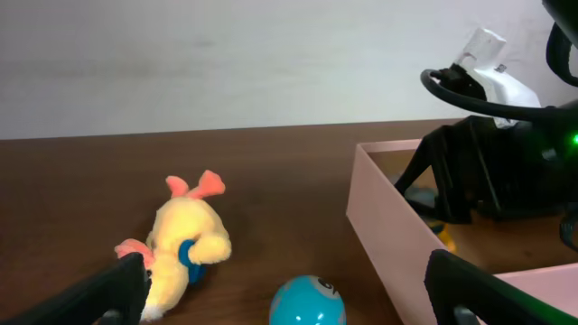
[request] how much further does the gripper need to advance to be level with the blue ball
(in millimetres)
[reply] About 72 millimeters along the axis.
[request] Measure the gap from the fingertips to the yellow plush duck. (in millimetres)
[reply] Something like 199 millimeters.
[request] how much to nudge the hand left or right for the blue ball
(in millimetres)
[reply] That's 13 millimeters to the right.
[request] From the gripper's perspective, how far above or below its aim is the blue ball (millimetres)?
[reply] Moving 108 millimeters down aligns it.
